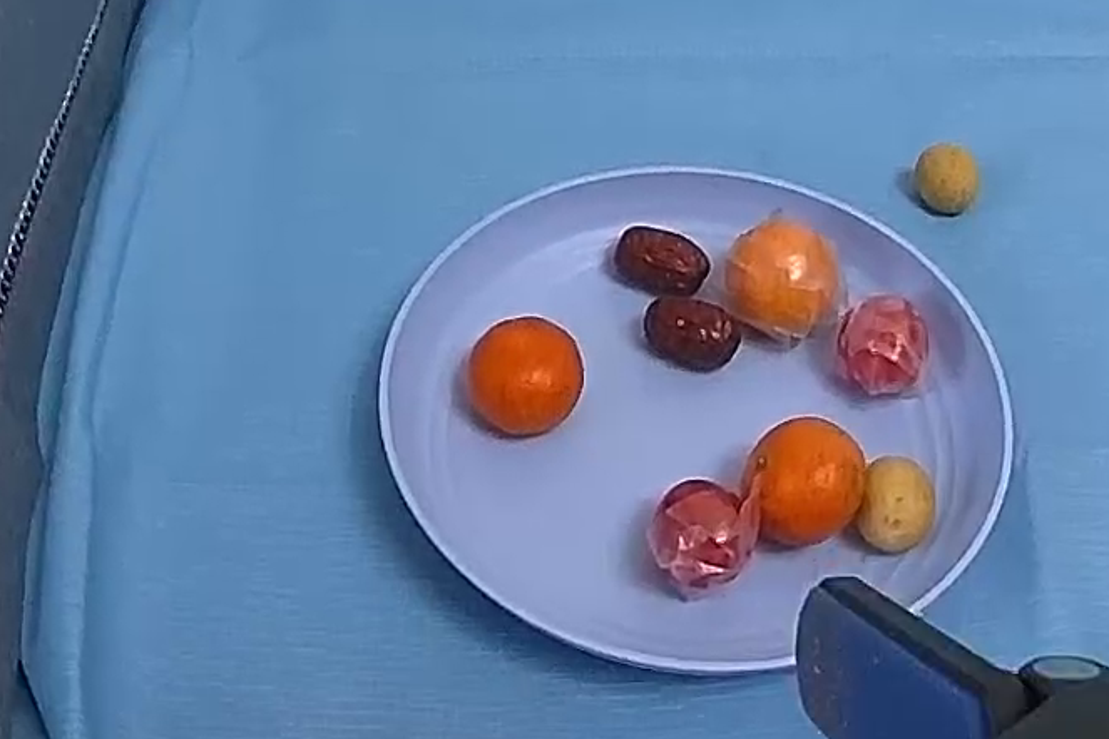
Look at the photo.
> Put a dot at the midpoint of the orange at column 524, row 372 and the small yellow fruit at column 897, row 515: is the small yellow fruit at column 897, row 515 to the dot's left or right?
Right
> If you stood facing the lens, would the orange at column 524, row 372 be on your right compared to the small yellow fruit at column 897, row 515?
Yes
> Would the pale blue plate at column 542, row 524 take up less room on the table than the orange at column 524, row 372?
No
